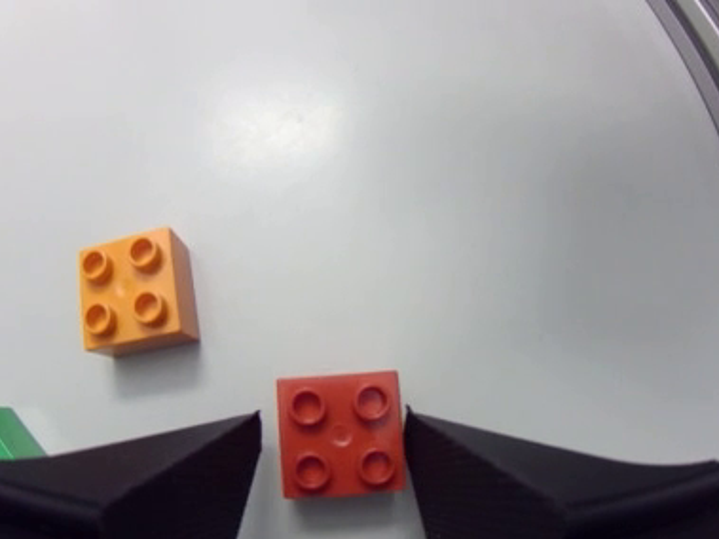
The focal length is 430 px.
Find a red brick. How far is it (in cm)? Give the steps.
Position in the image: (344, 437)
Opposite edges: (278, 439), (403, 431)
Apparent size = √((403 - 278)² + (439 - 431)²) = 125 px
Physical size ≈ 3.5 cm
Distance from the camera = focal length · physical size / apparent size = 430 · 3.5 / 125 = 12.0 cm
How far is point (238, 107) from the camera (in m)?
0.15
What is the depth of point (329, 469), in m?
0.11
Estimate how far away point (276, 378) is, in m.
0.13
